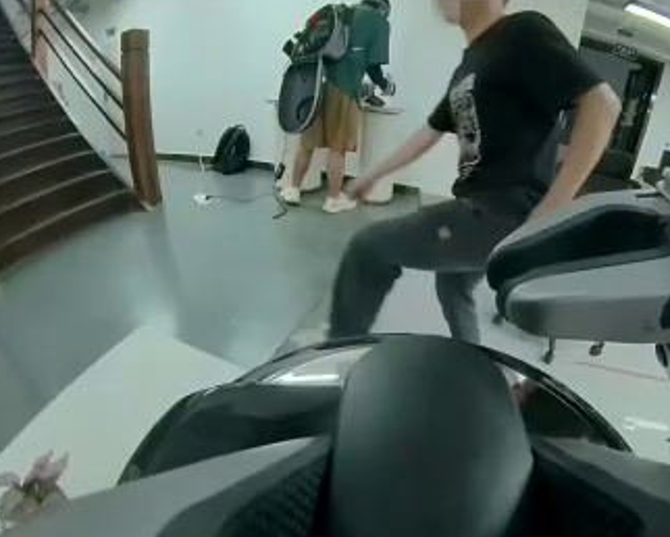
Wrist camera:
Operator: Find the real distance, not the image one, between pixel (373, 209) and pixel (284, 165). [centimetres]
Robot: 84.4 centimetres.
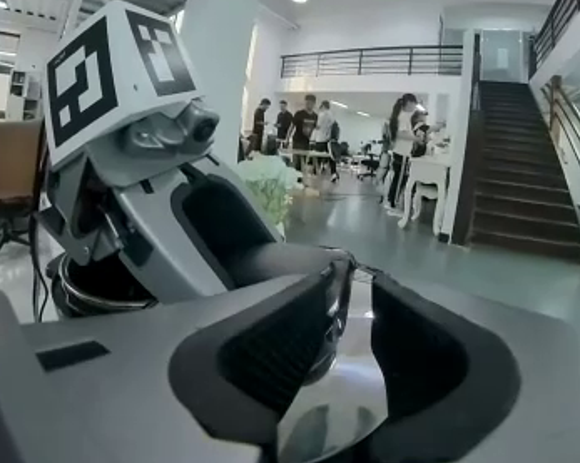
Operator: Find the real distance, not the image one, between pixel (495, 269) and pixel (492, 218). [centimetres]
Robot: 77.2 centimetres.
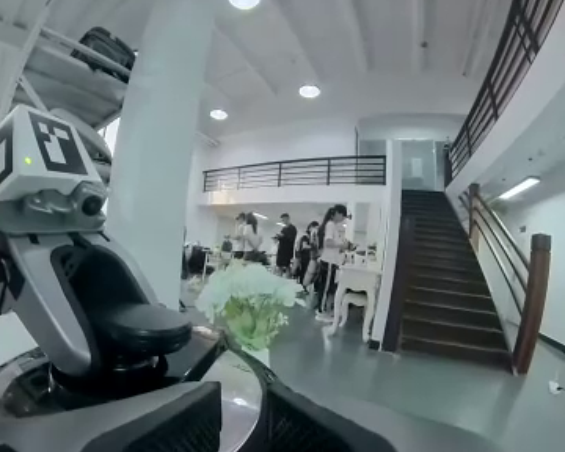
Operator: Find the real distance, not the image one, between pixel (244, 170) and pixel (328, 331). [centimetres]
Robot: 595.4 centimetres.
